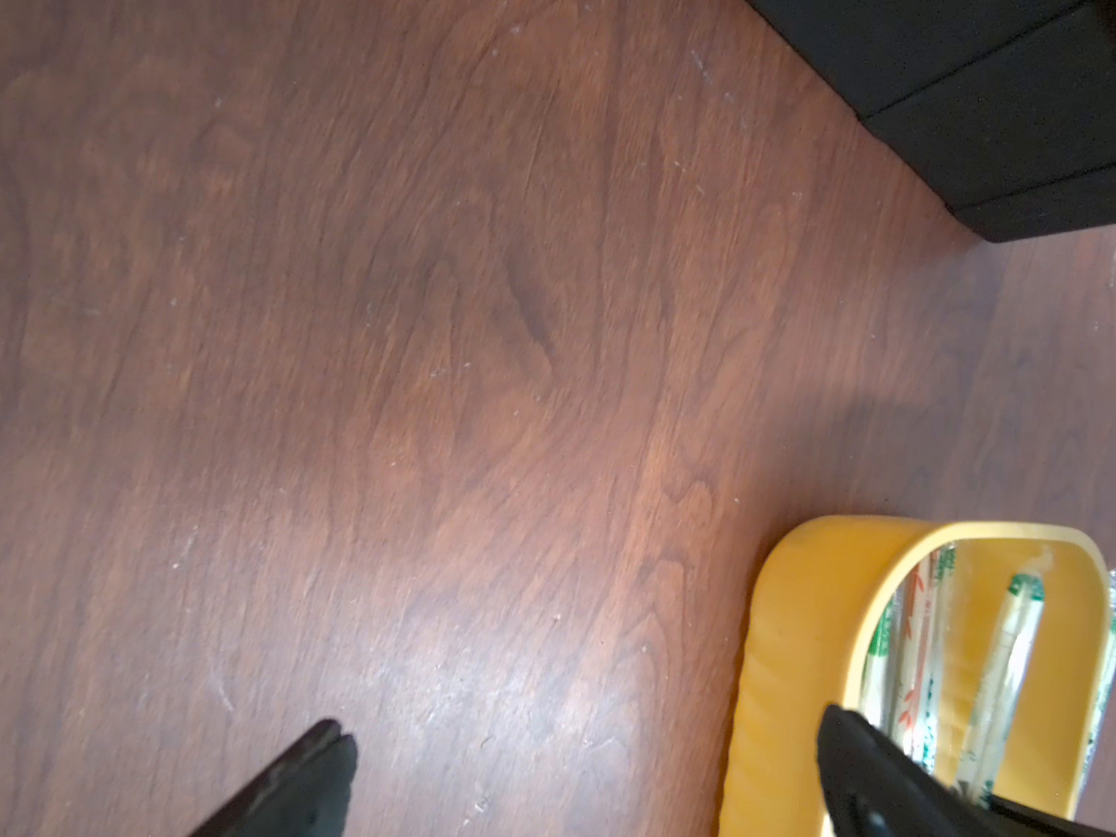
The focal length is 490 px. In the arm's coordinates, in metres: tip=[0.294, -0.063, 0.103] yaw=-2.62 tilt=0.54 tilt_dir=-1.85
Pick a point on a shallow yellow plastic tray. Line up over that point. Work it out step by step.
Shallow yellow plastic tray: pixel (834, 570)
Where the gripper would land: (495, 568)
Offset right in the picture ≈ 0.118 m
Offset up in the picture ≈ -0.003 m
Picture right, in the arm's axes = (cos(yaw), sin(yaw)) = (cos(-2.62), sin(-2.62)) = (-0.867, -0.498)
Picture up, in the arm's axes = (-sin(yaw), cos(yaw)) = (0.498, -0.867)
Move = offset right × picture right + offset up × picture up = 0.118 × (-0.867, -0.498) + (-0.003) × (0.498, -0.867) = (-0.104, -0.056) m
New position = tip + move = (0.294, -0.063) + (-0.104, -0.056) = (0.190, -0.119) m
Distance to move = √((-0.104)² + (-0.056)²) = 0.118 m
Already lined up (within 0.02 m)? 0.118 ≥ 0.02, so no
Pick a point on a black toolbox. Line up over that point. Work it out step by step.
Black toolbox: pixel (1065, 111)
Where the gripper would land: (495, 568)
Offset right in the picture ≈ 0.188 m
Offset up in the picture ≈ 0.148 m
Picture right, in the arm's axes = (cos(yaw), sin(yaw)) = (cos(-2.62), sin(-2.62)) = (-0.867, -0.498)
Picture up, in the arm's axes = (-sin(yaw), cos(yaw)) = (0.498, -0.867)
Move = offset right × picture right + offset up × picture up = 0.188 × (-0.867, -0.498) + 0.148 × (0.498, -0.867) = (-0.089, -0.222) m
New position = tip + move = (0.294, -0.063) + (-0.089, -0.222) = (0.205, -0.285) m
Distance to move = √((-0.089)² + (-0.222)²) = 0.239 m
Already lined up (within 0.02 m)? 0.239 ≥ 0.02, so no
